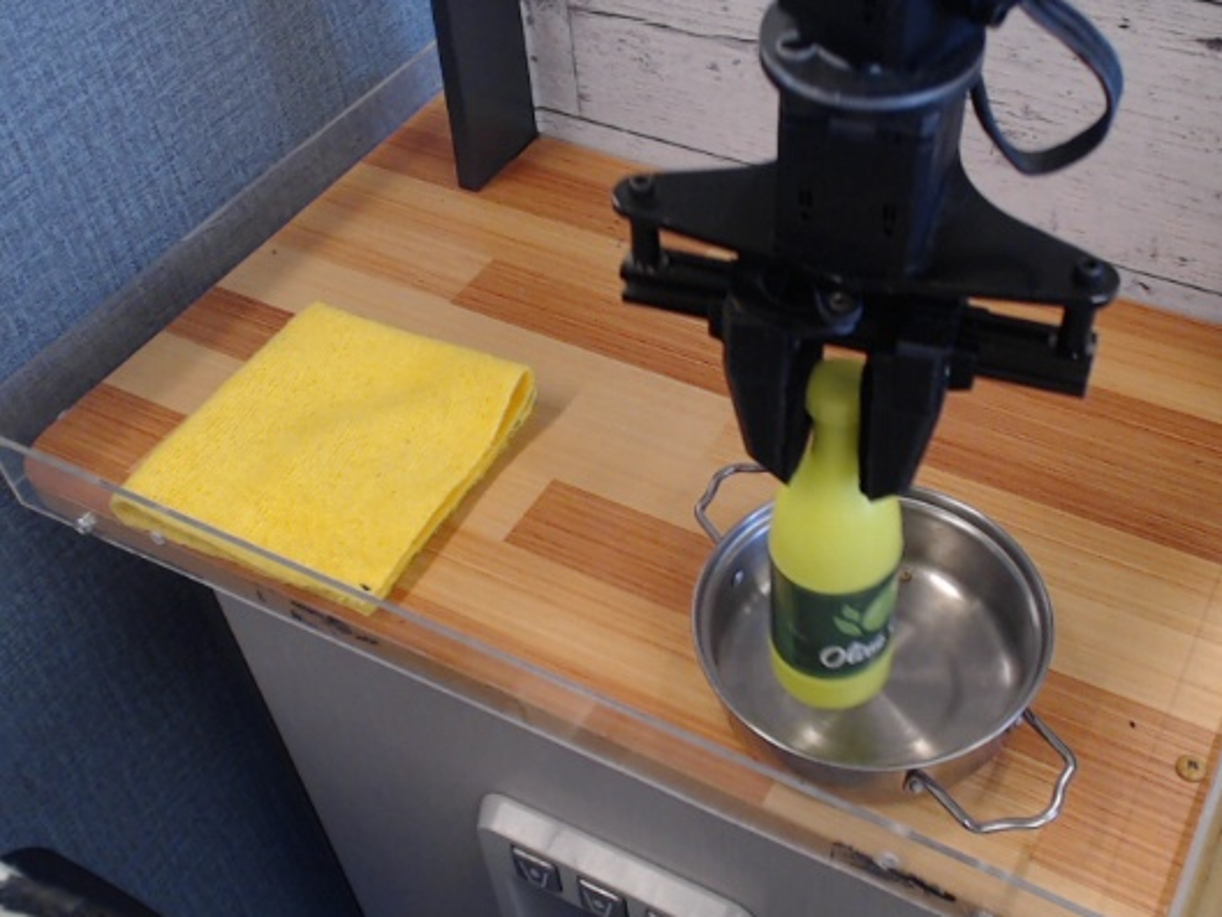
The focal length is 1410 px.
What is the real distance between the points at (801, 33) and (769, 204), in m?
0.048
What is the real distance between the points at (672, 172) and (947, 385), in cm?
7.2
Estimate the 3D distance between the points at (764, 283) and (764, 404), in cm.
2.8
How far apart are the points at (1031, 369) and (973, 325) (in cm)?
1.5
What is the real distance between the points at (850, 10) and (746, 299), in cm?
7.2
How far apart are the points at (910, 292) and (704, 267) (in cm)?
4.4
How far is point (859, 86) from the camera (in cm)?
23.6
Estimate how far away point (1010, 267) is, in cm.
27.3
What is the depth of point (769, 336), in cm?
28.9
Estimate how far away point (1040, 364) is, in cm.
28.6
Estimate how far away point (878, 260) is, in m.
0.270
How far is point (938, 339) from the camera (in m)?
0.281
